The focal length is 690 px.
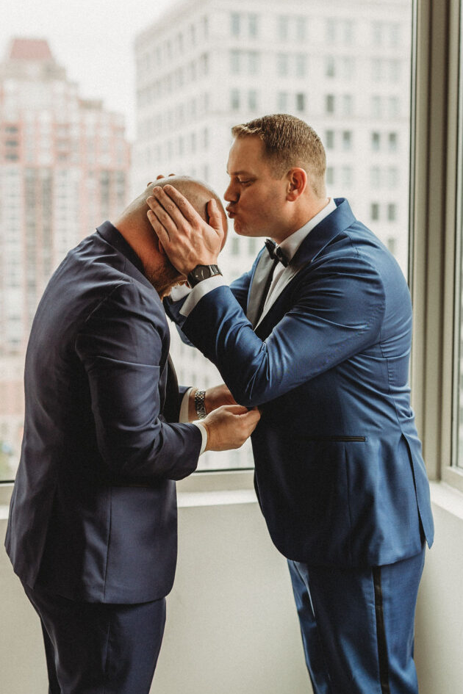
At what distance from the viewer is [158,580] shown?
1385mm

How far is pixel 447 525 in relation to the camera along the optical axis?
6.26 ft

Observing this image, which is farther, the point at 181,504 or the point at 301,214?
the point at 181,504

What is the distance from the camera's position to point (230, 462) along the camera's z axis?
2.20m

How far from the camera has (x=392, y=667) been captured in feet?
5.00

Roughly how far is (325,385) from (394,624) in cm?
56

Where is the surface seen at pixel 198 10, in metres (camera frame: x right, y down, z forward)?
(-0.10, -1.00, 2.07)

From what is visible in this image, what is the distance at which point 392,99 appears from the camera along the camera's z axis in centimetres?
218

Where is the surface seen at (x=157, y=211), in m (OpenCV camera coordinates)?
(-0.14, -0.27, 1.36)

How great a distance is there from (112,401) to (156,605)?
49 centimetres

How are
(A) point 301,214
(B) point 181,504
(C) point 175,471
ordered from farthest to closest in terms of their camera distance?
(B) point 181,504
(A) point 301,214
(C) point 175,471

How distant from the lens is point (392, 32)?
7.07 feet

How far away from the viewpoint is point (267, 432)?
1582mm

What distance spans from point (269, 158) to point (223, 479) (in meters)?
1.03

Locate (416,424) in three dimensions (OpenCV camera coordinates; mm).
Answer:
(591, 249, 2200)

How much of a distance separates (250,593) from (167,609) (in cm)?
25

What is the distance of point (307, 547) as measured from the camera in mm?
1518

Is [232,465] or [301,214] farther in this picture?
[232,465]

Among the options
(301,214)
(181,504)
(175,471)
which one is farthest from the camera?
(181,504)

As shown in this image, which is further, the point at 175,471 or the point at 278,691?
the point at 278,691

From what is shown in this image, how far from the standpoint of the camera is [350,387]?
1.49 meters

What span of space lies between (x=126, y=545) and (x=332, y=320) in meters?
0.61

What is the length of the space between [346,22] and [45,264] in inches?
46.5
